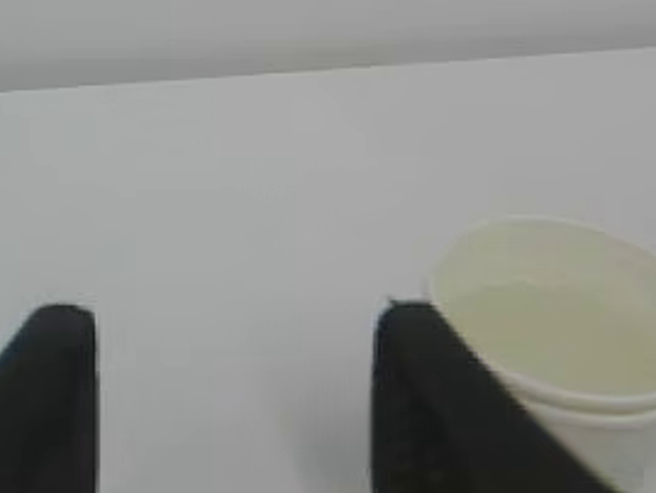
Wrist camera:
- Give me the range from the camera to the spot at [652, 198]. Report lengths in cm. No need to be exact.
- About 53 centimeters.
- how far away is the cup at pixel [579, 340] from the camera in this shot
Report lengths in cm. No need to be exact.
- About 33 centimeters.
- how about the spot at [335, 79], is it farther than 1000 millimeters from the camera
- no
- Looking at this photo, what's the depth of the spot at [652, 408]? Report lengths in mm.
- Estimated at 292 millimeters.
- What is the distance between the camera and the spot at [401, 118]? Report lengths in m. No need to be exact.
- The depth is 0.56 meters.
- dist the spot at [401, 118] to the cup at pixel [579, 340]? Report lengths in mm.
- Best guess: 246 millimeters.
